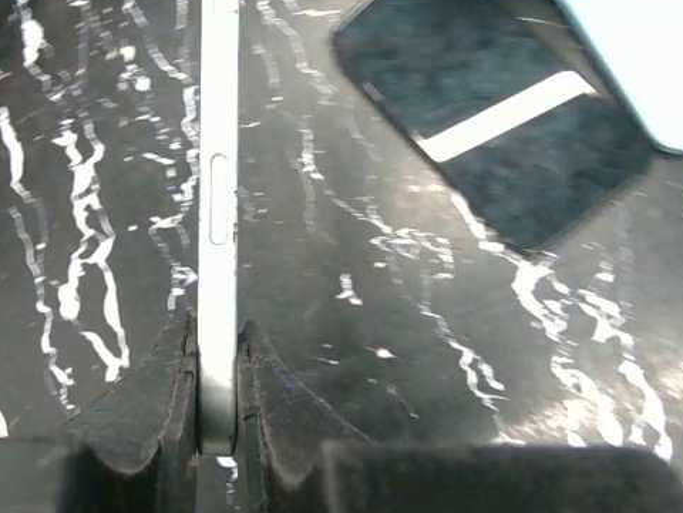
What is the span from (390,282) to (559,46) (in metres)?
0.132

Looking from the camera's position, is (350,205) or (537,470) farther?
(350,205)

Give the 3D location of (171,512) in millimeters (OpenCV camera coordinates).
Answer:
(-22, 33, 77)

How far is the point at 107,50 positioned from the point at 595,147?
25.8 centimetres

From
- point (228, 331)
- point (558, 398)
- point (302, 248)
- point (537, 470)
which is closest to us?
point (537, 470)

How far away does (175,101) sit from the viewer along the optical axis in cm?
32.9

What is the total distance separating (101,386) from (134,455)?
0.945 ft

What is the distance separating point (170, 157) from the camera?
32.8 centimetres

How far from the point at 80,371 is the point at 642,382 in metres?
0.277

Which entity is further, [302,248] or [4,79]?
[4,79]

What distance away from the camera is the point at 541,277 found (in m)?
0.298

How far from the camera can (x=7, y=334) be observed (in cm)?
33.7

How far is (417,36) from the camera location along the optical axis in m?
0.308

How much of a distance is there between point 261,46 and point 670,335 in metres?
0.234

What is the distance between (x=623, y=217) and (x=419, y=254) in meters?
0.088

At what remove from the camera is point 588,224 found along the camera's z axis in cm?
29.7

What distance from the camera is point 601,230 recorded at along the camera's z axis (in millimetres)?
296

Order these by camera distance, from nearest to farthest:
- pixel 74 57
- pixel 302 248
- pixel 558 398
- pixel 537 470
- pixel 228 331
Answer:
pixel 537 470 → pixel 228 331 → pixel 558 398 → pixel 302 248 → pixel 74 57

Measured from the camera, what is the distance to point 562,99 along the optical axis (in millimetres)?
299

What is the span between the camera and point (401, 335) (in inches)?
12.01

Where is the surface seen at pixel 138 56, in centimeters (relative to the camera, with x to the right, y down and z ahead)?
(-11.5, -11.4, 33.5)

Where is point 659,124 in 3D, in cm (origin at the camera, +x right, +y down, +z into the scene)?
(13.2, -5.6, 28.9)

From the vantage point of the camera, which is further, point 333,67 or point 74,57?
point 74,57
